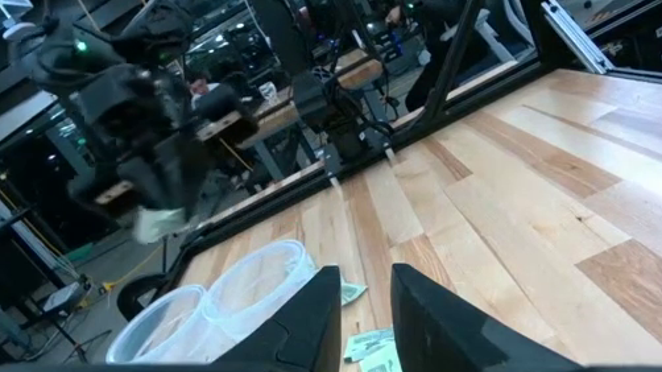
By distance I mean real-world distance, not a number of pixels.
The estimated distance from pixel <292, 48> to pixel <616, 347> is 58.0 centimeters.
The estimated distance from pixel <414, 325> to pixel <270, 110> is 211.3 centimeters.
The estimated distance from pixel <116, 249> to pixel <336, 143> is 426.0 centimeters.
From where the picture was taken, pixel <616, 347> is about 25.0 centimeters away.
